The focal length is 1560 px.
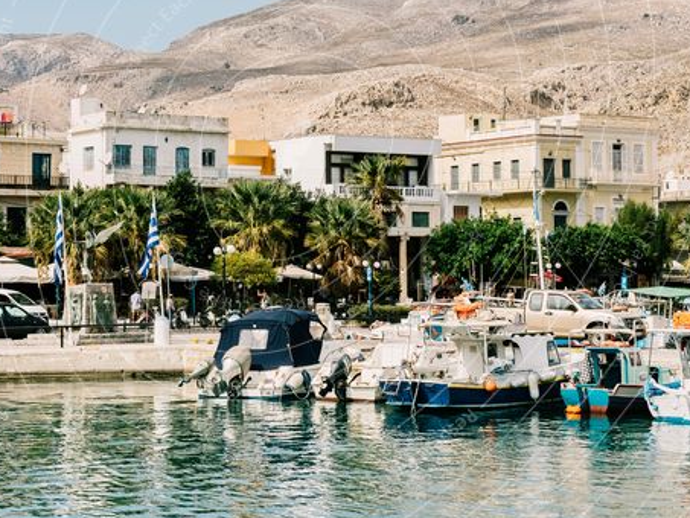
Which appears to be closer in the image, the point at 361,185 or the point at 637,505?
the point at 637,505

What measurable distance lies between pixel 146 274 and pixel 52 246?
623cm

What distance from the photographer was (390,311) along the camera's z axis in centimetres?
4924

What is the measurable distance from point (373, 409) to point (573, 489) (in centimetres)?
1139

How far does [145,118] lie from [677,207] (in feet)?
81.8

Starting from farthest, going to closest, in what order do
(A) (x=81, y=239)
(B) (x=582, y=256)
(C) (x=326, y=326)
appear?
(B) (x=582, y=256)
(A) (x=81, y=239)
(C) (x=326, y=326)

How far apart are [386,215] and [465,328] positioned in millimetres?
21429

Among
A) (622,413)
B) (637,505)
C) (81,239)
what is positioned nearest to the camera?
(637,505)

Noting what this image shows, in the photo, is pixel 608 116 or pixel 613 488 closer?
pixel 613 488

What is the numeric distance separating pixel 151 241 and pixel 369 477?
1970 centimetres

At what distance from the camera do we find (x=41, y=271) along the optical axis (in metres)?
48.9

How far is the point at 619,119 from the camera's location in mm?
64581

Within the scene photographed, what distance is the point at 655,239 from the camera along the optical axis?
6049 cm

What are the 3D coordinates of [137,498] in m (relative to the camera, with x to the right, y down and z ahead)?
(-2.87, 3.32, 21.75)

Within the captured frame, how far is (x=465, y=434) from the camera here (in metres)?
29.7

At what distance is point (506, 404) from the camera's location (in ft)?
110

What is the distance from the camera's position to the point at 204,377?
3634 cm

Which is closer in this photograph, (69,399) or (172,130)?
(69,399)

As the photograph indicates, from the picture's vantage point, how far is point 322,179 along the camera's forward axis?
63.4 metres

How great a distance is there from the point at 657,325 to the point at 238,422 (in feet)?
37.1

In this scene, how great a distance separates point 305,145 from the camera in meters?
64.3

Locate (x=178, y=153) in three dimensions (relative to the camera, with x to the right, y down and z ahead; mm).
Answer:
(-6353, -4048, 59587)

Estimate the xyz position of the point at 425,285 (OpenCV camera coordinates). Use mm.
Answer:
(3163, 1041, 61572)
